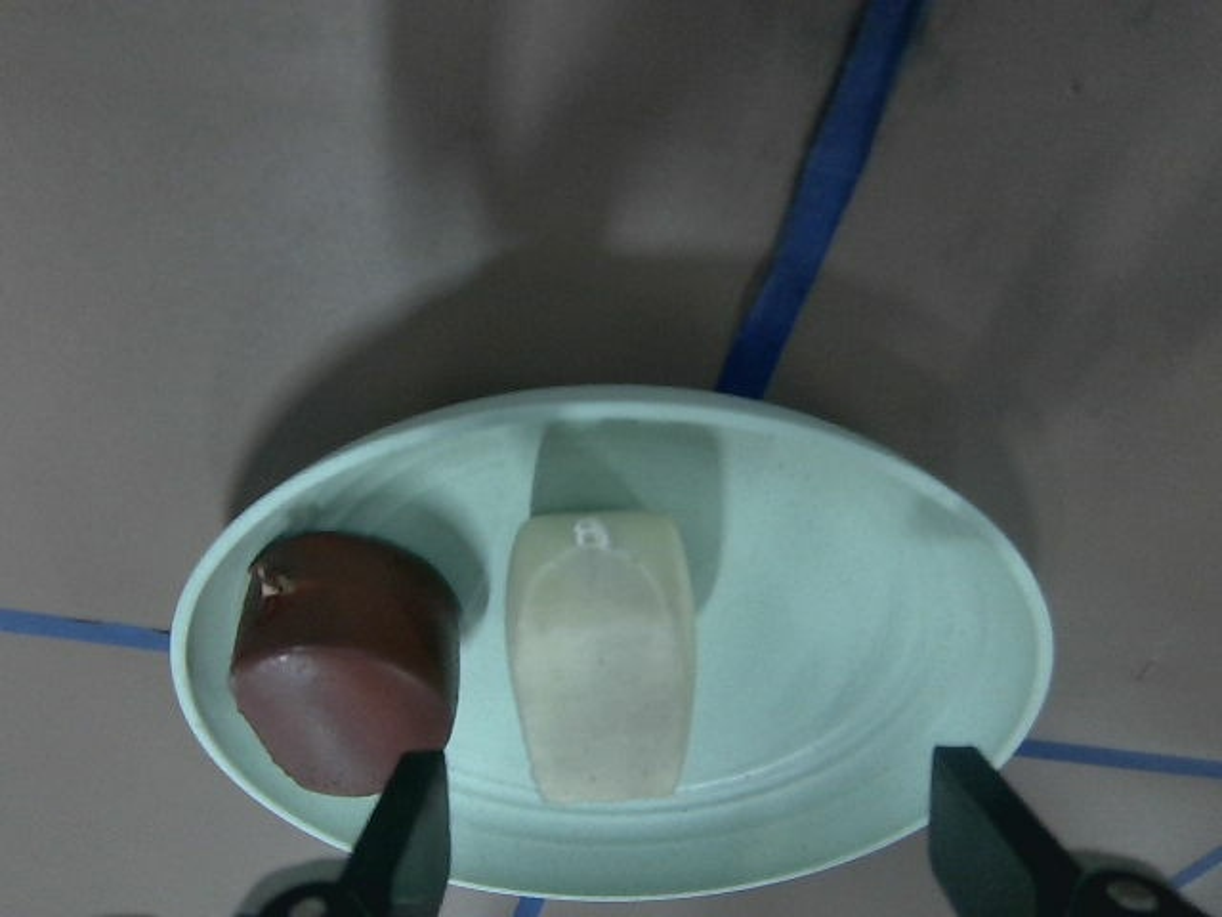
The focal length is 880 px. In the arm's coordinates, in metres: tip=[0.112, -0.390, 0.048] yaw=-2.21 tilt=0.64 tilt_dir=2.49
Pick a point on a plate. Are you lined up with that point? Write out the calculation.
Plate: pixel (871, 621)
Where the gripper would land if it went straight down: (680, 704)
Error right in the picture ≈ 0.050 m
Error up in the picture ≈ -0.025 m (measured in the arm's xy plane; from this camera angle, the point appears above the landing spot)
Picture right, in the arm's axes = (cos(yaw), sin(yaw)) = (cos(-2.21), sin(-2.21)) = (-0.597, -0.803)
Picture up, in the arm's axes = (-sin(yaw), cos(yaw)) = (0.803, -0.597)
Move = error right * picture right + error up * picture up = 0.050 * (-0.597, -0.803) + (-0.025) * (0.803, -0.597) = (-0.050, -0.025) m
New position = tip + move = (0.112, -0.390) + (-0.050, -0.025) = (0.062, -0.415) m
Distance to move = sqrt((-0.050)^2 + (-0.025)^2) = 0.056 m
Lined up (within 0.02 m)? 0.056 >= 0.02, so no
